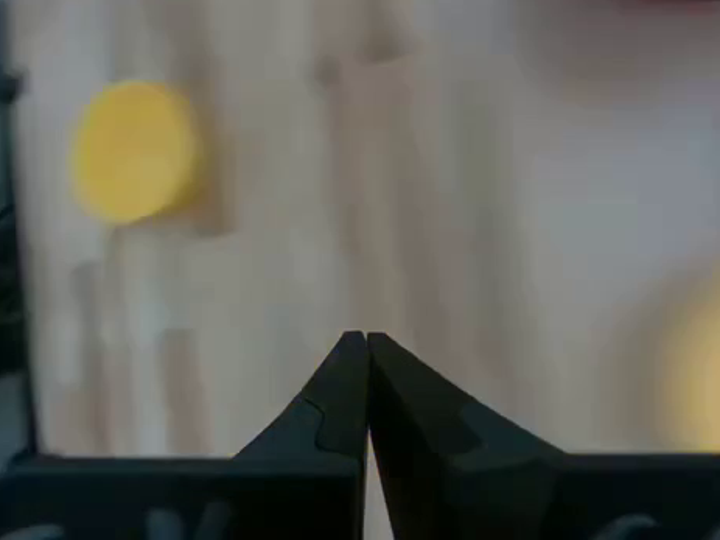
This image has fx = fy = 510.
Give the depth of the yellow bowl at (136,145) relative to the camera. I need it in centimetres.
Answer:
Approximately 44.2 cm
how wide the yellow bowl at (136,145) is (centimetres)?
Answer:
Approximately 11.7 cm
